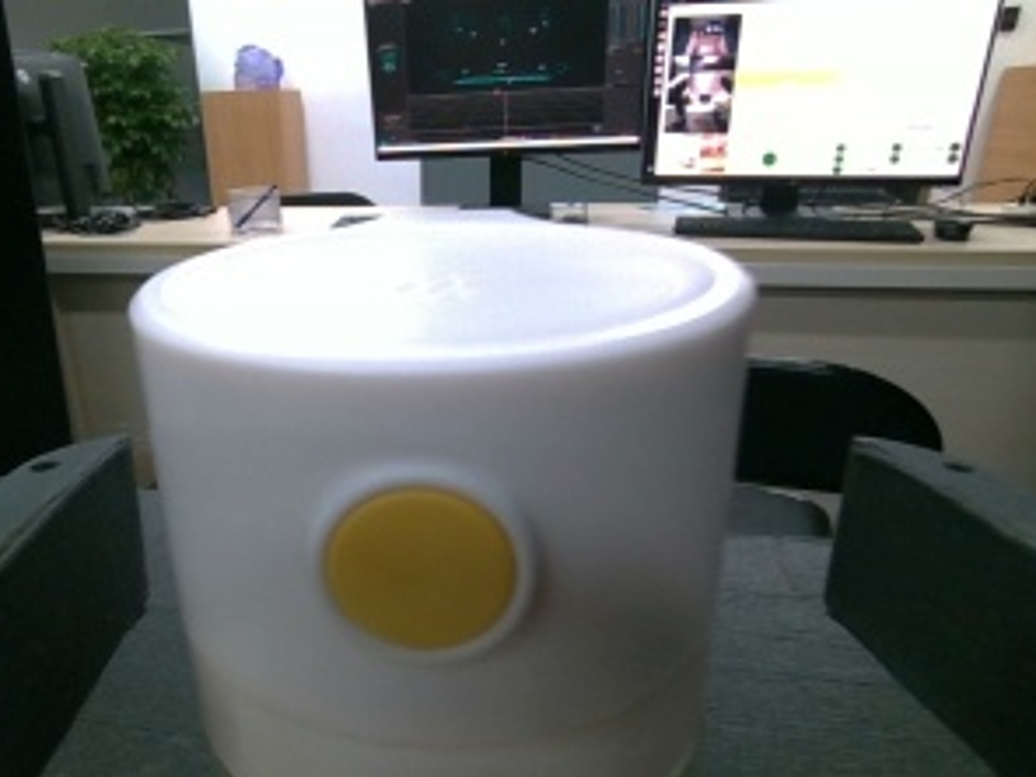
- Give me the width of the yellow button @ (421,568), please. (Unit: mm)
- Something like 14 millimeters.
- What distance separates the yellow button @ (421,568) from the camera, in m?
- Close to 0.055 meters.
